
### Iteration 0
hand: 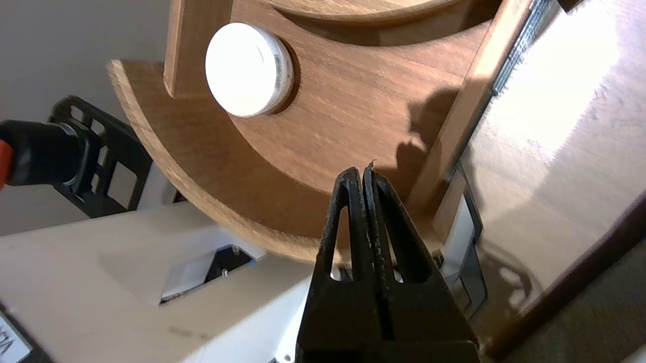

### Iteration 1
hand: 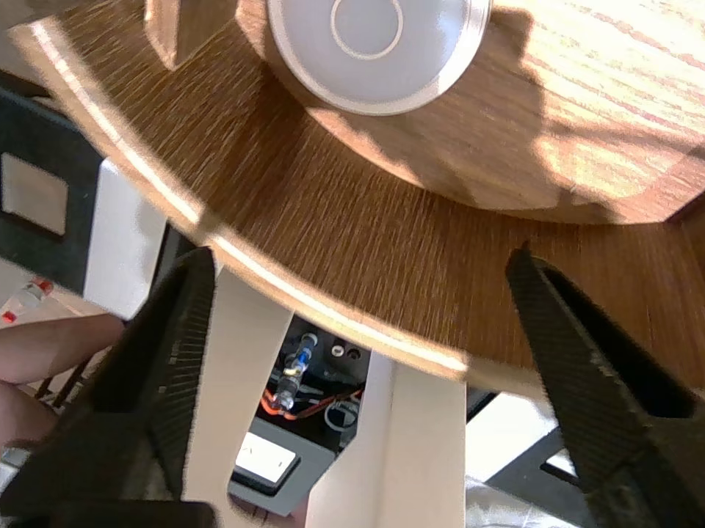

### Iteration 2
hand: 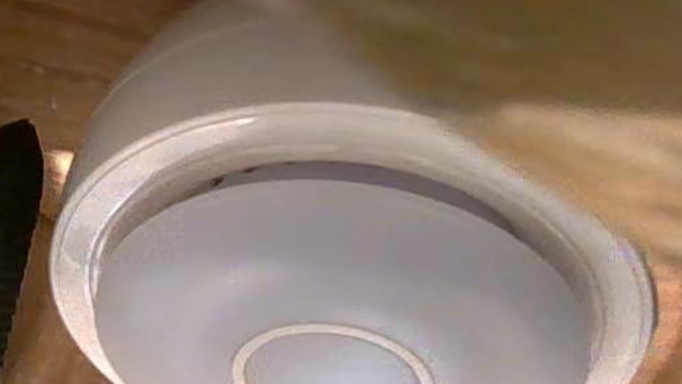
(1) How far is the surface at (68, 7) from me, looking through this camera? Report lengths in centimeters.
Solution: 15.0cm
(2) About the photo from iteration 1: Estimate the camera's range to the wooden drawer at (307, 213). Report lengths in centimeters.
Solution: 22.1cm
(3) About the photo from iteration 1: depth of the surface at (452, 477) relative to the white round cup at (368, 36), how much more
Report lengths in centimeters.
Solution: 5.4cm
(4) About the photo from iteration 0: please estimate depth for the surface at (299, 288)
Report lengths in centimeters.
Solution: 31.6cm
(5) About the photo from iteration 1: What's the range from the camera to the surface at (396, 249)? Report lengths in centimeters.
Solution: 23.6cm
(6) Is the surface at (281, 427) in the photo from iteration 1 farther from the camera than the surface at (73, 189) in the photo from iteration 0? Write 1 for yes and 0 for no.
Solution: 0
